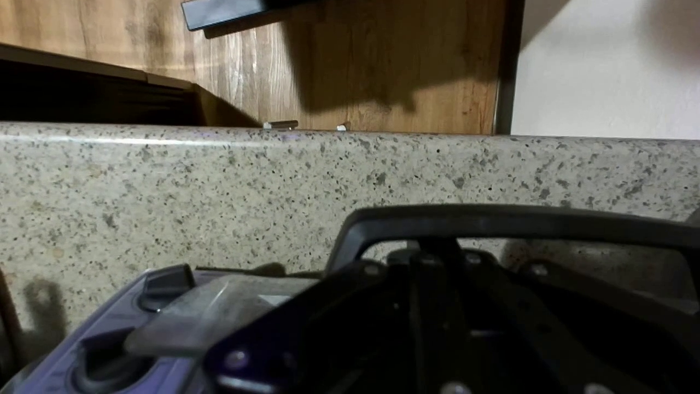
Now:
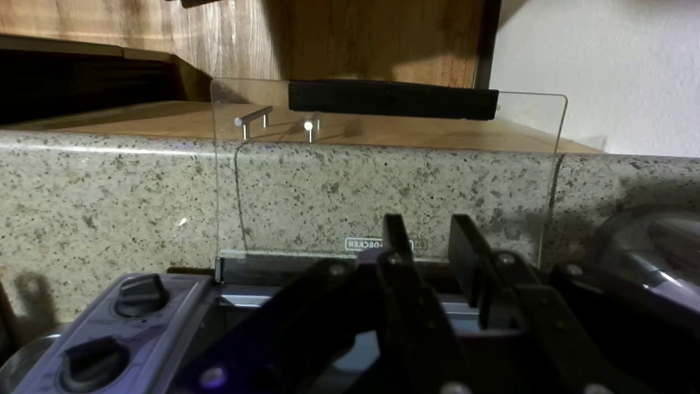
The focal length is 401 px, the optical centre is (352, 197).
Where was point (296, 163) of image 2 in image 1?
[338, 151]
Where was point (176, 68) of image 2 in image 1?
[197, 97]
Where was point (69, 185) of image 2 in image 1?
[90, 179]
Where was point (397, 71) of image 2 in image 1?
[418, 96]
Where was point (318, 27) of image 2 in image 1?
[338, 54]
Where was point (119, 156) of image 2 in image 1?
[146, 146]
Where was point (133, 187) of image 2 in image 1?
[159, 181]
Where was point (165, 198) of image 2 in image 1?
[193, 193]
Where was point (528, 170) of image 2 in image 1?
[598, 155]
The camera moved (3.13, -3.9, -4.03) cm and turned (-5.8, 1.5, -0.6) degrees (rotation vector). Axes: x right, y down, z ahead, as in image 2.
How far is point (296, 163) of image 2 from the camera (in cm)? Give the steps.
In image 1: (338, 151)
Lens distortion: small
With the camera's turn undone = (338, 151) rotated by (5.8, -1.5, 0.6) degrees = (328, 109)
Disparity in y = 109 − 163 = -54 px
Pixels from centre = 109 − 197 = -88 px
Depth = (focal length × move down − pixels from centre × move ahead) ÷ disparity = (401 × (-3.9) − (-88) × (-4.03)) ÷ (-54) = (-1563.9 − 354.64) ÷ (-54) = -1918.54 ÷ (-54) = 35.5 cm
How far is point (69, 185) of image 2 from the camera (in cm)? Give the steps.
In image 1: (90, 179)
Lens distortion: small
With the camera's turn undone = (90, 179) rotated by (5.8, -1.5, 0.6) degrees = (72, 134)
Disparity in y = 134 − 185 = -51 px
Pixels from centre = 134 − 197 = -63 px
Depth = (focal length × move down − pixels from centre × move ahead) ÷ disparity = (401 × (-3.9) − (-63) × (-4.03)) ÷ (-51) = (-1563.9 − 253.89) ÷ (-51) = -1817.79 ÷ (-51) = 35.6 cm
